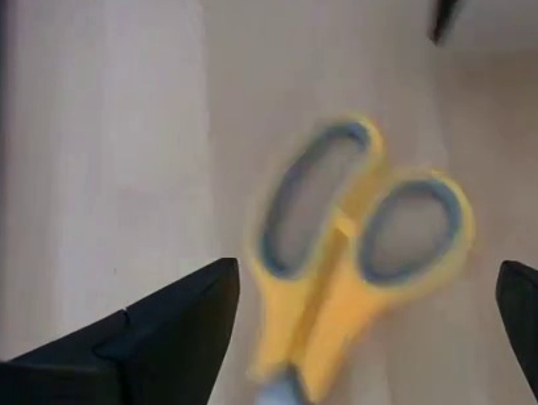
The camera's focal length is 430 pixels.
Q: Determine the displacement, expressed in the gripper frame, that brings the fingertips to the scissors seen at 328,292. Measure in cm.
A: Left by 1.1 centimetres; down by 2.3 centimetres; forward by 3.0 centimetres
